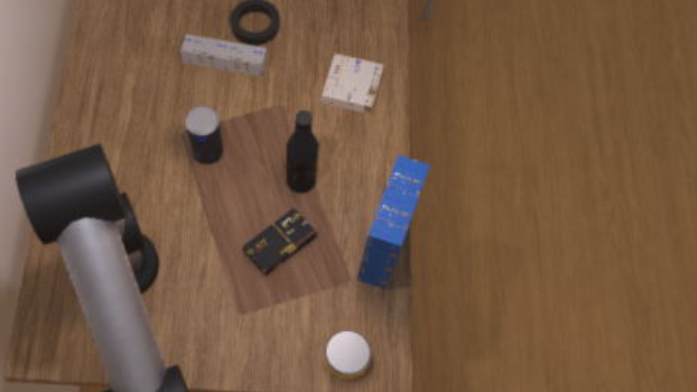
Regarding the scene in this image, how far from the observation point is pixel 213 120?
1424 millimetres

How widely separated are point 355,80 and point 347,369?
0.623 meters

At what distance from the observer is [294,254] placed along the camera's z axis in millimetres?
1443

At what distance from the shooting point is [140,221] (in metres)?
1.449

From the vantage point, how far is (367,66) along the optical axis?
63.88 inches

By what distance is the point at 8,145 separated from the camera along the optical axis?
142.2 cm

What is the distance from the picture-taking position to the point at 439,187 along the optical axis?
2311 millimetres

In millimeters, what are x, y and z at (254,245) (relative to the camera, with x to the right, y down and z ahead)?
(-182, 94, 1417)

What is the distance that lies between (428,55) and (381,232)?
1400mm

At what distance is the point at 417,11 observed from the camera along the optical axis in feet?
8.560

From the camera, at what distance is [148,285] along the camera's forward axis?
137.1cm

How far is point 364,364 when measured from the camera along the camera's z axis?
132.0cm

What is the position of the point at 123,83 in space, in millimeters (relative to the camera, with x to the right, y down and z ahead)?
(-488, -245, 1593)

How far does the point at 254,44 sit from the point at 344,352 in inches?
28.58

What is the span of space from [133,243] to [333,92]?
0.572m

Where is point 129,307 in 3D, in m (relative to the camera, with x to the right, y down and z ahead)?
(-0.289, 0.147, 0.950)
